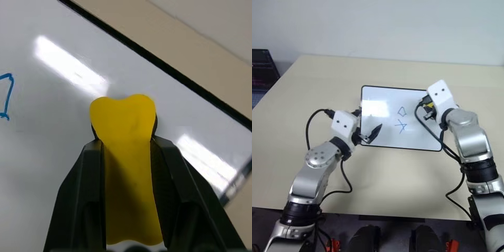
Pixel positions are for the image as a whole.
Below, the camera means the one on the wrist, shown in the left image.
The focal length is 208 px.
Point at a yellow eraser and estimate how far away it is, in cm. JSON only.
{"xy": [125, 158], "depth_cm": 9.3}
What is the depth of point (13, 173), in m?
0.13
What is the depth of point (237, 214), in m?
0.11
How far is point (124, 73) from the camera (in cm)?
12.5
